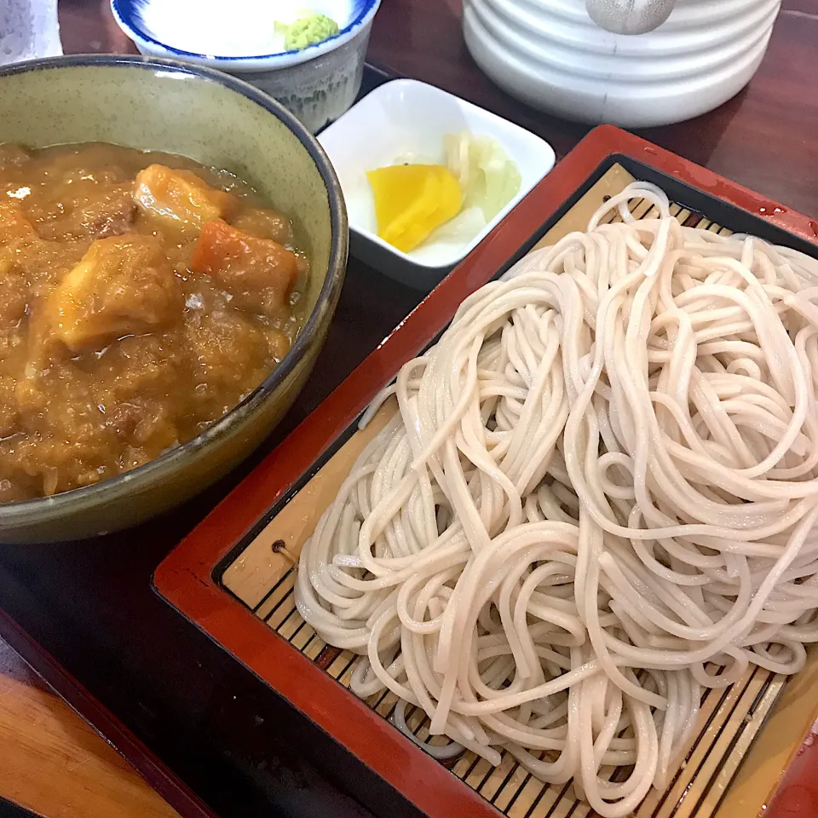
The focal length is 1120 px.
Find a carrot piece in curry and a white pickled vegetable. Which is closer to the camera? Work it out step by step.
Carrot piece in curry: pixel (247, 266), depth ~ 42.8 cm
White pickled vegetable: pixel (481, 171), depth ~ 52.8 cm
Depths: 42.8 < 52.8
Closer: carrot piece in curry
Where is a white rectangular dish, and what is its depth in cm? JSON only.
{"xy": [423, 137], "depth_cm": 54.9}
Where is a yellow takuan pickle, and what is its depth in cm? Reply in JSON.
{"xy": [413, 202], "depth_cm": 51.4}
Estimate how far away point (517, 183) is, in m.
0.52
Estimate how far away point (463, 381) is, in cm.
44.5
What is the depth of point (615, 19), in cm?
46.9
